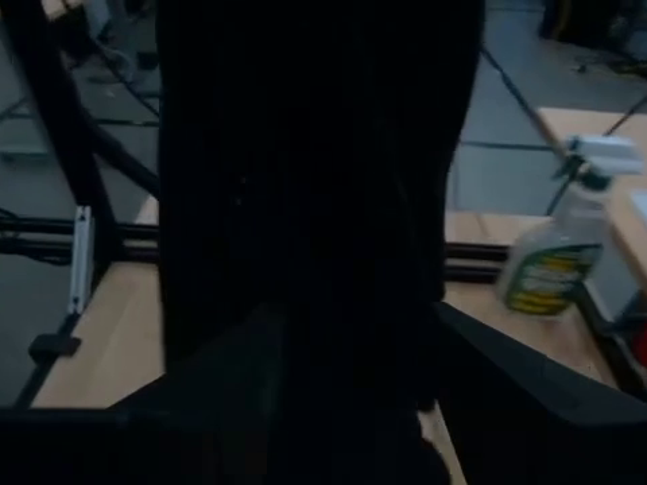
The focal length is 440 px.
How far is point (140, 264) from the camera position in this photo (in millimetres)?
682

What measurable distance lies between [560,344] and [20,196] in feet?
7.633

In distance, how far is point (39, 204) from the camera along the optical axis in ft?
6.584

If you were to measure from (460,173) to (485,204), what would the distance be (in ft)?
0.955

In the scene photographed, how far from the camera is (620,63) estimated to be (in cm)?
368.7

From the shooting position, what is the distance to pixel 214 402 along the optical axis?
6.0cm

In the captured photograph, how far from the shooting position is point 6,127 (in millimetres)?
2514

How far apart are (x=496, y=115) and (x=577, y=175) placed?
277.4 centimetres

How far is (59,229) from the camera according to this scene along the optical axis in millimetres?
705

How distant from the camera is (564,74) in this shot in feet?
11.585

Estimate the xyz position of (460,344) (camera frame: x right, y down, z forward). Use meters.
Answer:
(0.026, 0.020, 0.085)

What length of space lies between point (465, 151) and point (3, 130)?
8.937ft

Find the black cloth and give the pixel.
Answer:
(310, 202)

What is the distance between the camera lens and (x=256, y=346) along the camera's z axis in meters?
0.078

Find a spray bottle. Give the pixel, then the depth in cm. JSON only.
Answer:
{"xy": [553, 249], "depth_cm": 55.8}

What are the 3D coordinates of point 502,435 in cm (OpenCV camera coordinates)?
(2.9, 3.1, 7.1)

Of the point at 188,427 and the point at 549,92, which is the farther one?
the point at 549,92

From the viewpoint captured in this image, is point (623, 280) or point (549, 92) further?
point (549, 92)

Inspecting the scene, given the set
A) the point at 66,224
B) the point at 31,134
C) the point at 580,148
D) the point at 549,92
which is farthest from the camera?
the point at 549,92
